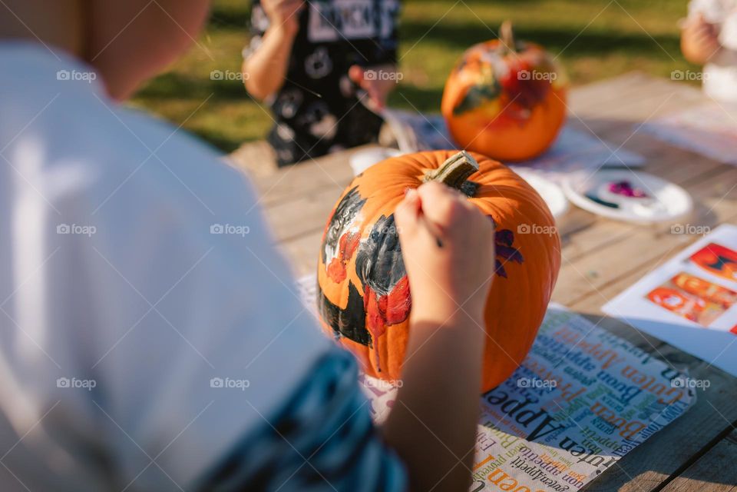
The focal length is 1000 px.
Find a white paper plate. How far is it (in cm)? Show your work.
Location: (626, 206)
Endpoints: (563, 187), (692, 206)
Size in pixels = √((692 - 563)² + (206 - 187)²) = 130 px
Actual size ≈ 17.6 cm
Distance = focal length · actual size / size in pixels = 1000 · 17.6 / 130 = 135.4 cm
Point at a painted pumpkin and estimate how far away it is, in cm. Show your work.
Location: (381, 270)
Endpoints: (317, 277), (559, 243)
Size in pixels = √((559 - 317)² + (277 - 243)²) = 244 px
Actual size ≈ 24.0 cm
Distance = focal length · actual size / size in pixels = 1000 · 24.0 / 244 = 98.4 cm
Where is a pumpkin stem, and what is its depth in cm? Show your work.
Location: (454, 170)
Endpoints: (425, 181), (475, 161)
Size in pixels = √((475 - 425)² + (181 - 161)²) = 54 px
Actual size ≈ 5.2 cm
Distance = focal length · actual size / size in pixels = 1000 · 5.2 / 54 = 96.3 cm
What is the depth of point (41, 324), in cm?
57.5
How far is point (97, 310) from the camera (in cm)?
57.7
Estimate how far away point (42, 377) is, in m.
0.58
